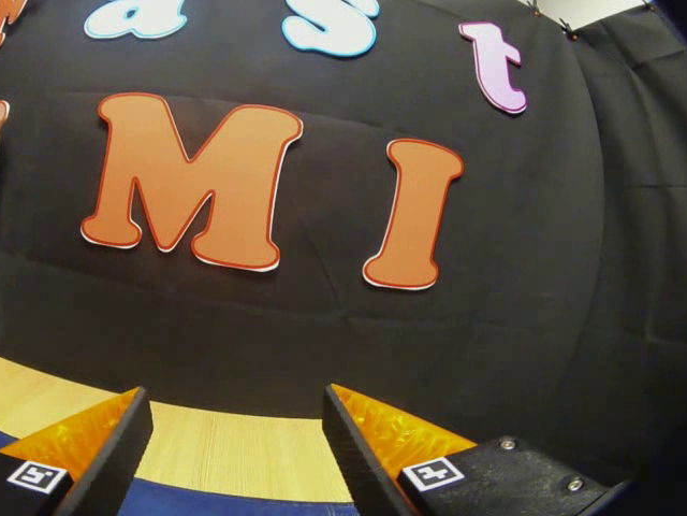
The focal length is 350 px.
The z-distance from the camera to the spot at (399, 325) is 25.5 in.
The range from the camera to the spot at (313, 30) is 21.2 in.
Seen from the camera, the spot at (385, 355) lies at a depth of 25.8 in.
